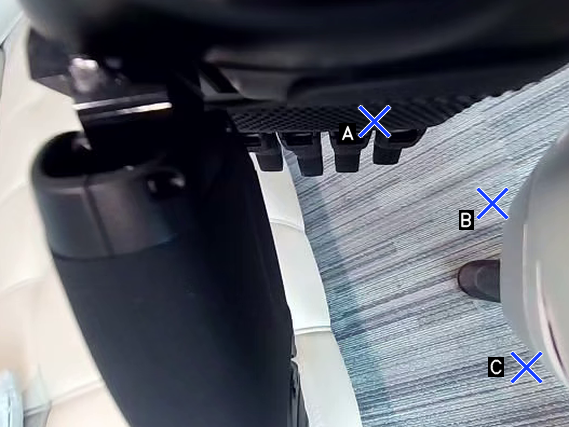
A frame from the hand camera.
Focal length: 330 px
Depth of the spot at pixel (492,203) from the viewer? 23.0 inches
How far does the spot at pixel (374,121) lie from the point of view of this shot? 2.9 inches
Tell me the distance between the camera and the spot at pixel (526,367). 20.0 inches
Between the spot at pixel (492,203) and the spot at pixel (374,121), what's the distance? 24.8 inches
